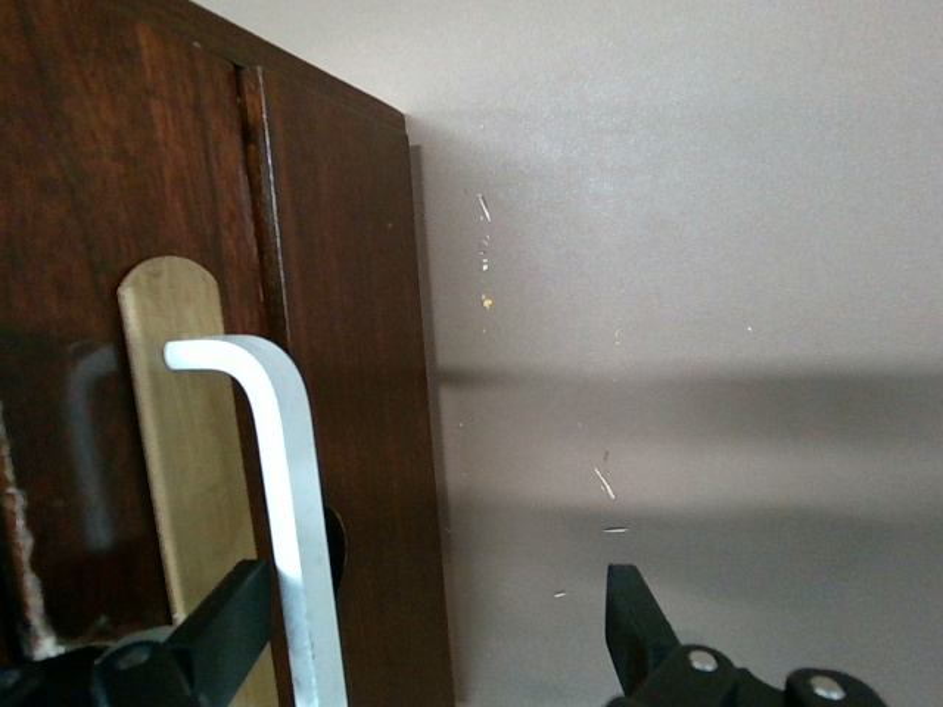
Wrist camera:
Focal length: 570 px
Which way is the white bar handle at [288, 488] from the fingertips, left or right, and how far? 35 millimetres left.
